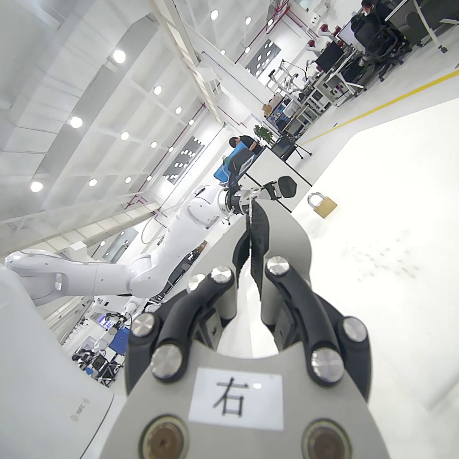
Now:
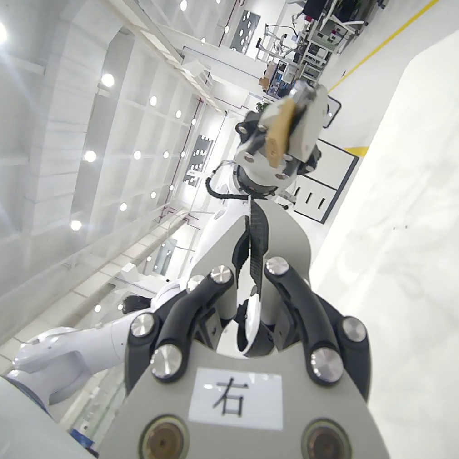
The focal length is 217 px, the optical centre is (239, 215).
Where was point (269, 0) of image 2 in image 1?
[293, 38]
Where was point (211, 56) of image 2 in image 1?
[226, 69]
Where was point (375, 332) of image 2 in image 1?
hidden
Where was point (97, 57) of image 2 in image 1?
[117, 32]
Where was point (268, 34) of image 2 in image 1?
[282, 69]
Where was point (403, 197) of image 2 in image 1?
[316, 218]
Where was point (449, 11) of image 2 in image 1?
[423, 101]
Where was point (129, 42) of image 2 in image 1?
[152, 29]
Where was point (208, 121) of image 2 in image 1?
[205, 126]
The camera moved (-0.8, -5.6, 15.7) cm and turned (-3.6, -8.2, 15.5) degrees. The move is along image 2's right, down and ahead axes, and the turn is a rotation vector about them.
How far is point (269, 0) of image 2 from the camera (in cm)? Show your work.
Same point in image 1: (293, 38)
Lens distortion: too large to triangulate
Depth ≈ 529.7 cm
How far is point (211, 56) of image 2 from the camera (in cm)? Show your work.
Same point in image 1: (226, 69)
Lens distortion: too large to triangulate
Depth ≈ 455.3 cm
